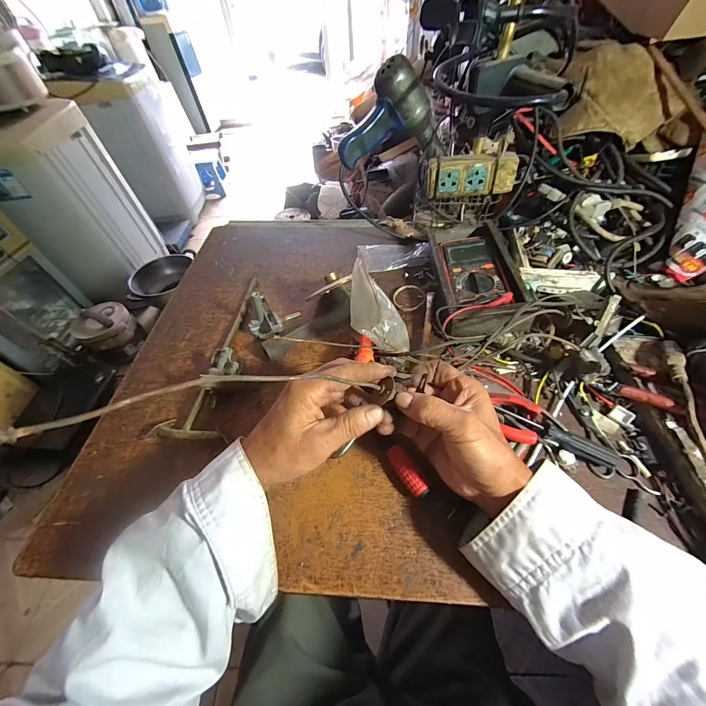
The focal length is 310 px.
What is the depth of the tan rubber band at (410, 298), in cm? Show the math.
Edges: (391, 298), (425, 298)
True span ≈ 5.4 cm
Span in pixels = 425 - 391 = 34 px
Depth = focal length * true span / span in pixels = 310 * 5.4 / 34 = 49.2 cm
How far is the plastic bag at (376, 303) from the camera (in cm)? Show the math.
Edges: (352, 269), (409, 351)
True span ≈ 12.3 cm
Span in pixels = sqrt((409 - 352)^2 + (351 - 269)^2) = 100 px
Depth = focal length * true span / span in pixels = 310 * 12.3 / 100 = 38.1 cm
